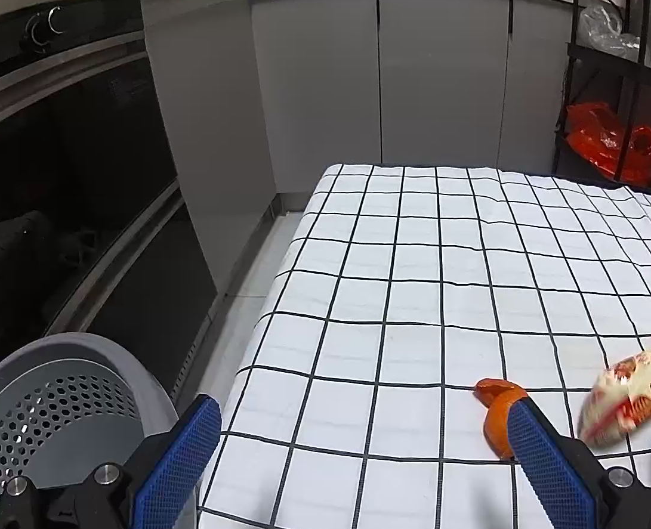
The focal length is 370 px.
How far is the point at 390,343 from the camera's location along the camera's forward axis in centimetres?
22.6

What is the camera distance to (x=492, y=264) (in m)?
0.276

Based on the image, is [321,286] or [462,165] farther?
[462,165]

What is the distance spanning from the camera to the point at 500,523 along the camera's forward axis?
0.411 feet

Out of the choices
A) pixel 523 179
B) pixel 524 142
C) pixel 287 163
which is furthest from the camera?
pixel 287 163

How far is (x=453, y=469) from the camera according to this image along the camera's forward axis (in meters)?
0.154

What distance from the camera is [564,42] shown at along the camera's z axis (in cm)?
71.3

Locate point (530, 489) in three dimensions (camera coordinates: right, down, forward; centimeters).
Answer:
(10.0, 11.1, 13.5)

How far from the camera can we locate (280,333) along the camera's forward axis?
0.791 feet

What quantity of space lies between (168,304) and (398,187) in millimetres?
469

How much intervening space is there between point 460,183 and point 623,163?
1.684 feet

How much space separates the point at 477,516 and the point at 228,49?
0.970 meters

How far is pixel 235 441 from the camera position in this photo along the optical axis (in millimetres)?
180

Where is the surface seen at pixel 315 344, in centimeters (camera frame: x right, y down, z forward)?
(-0.7, 5.1, 23.2)

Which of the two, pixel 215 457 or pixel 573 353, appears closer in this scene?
pixel 215 457

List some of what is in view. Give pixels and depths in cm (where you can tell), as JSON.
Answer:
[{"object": "dark oven", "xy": [25, 184]}, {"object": "wrapper", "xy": [631, 399], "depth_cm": 13.0}, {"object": "grey perforated bin", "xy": [36, 435]}, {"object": "black rack", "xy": [639, 65], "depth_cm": 42.4}]

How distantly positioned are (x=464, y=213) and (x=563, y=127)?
760 millimetres

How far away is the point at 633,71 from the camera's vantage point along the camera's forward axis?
17.57 inches
